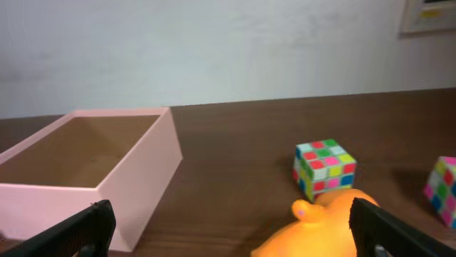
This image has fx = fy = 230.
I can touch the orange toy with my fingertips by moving 78 millimeters right, 99 millimeters down and 72 millimeters forward.
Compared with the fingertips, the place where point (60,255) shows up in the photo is lower.
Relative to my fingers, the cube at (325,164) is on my right.
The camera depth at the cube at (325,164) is 285 millimeters.
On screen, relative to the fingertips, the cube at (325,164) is higher.
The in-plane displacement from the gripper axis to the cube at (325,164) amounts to 122 millimeters right and 89 millimeters down.
